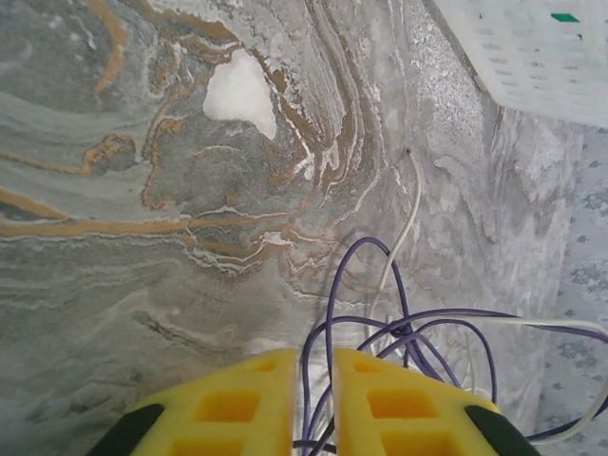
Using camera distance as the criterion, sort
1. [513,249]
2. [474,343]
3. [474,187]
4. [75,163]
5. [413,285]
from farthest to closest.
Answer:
[513,249]
[474,343]
[474,187]
[413,285]
[75,163]

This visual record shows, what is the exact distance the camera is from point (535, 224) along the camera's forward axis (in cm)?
34.9

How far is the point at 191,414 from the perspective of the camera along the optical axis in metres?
0.062

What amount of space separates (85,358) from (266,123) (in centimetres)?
6.4

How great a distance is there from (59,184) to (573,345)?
69.3 cm

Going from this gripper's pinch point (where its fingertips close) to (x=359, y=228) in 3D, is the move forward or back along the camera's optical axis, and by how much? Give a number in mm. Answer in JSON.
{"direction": "forward", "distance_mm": 37}

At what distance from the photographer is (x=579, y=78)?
5.39 inches

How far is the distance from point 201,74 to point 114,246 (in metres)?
0.039

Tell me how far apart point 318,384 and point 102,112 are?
102 millimetres

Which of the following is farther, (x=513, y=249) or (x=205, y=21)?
(x=513, y=249)

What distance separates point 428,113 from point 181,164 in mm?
117

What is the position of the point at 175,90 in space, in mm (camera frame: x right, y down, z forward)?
(-27, -28, 74)

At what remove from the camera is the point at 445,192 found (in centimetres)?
18.1

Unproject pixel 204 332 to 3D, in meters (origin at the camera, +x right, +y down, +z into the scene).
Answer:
(-0.024, 0.024, 0.087)

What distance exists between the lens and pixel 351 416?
6.1cm

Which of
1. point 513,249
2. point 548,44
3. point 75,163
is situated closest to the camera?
point 75,163

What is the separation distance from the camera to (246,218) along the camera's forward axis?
9.2cm

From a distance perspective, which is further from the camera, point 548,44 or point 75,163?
point 548,44

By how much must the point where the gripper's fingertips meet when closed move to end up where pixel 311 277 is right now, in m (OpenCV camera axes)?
(-0.001, -0.020, 0.021)

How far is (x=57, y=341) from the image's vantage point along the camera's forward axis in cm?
6.4

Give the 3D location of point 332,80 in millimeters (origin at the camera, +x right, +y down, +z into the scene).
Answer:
(7, -43, 109)

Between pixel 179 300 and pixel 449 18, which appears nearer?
pixel 179 300

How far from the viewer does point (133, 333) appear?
7.4cm

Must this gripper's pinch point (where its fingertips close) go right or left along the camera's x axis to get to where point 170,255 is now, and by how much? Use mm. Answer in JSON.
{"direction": "left", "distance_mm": 30}

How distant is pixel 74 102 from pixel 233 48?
1.42 inches

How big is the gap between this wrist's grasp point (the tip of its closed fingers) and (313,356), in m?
0.028

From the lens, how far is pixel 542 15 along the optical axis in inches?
4.45
